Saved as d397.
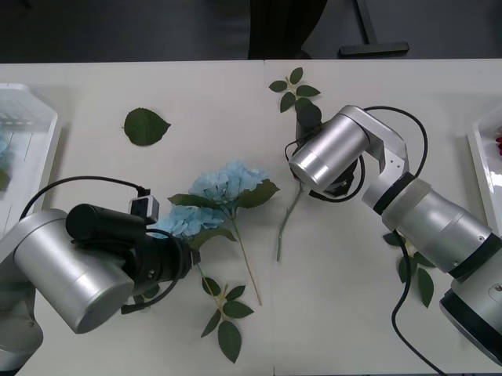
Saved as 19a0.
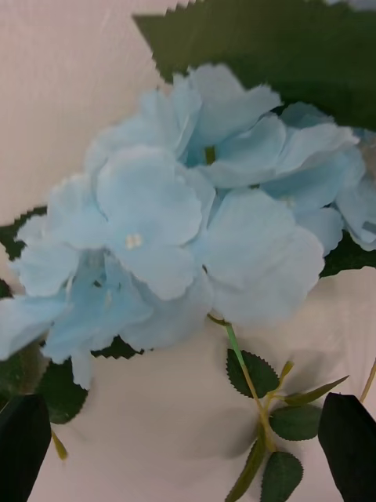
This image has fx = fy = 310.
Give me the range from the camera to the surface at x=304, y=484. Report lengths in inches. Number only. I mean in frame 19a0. 10.0
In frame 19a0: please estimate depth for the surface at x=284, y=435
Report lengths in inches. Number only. 9.0
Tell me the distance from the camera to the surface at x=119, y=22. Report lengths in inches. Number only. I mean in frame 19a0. 5.8
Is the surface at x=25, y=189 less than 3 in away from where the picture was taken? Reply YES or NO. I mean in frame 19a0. NO
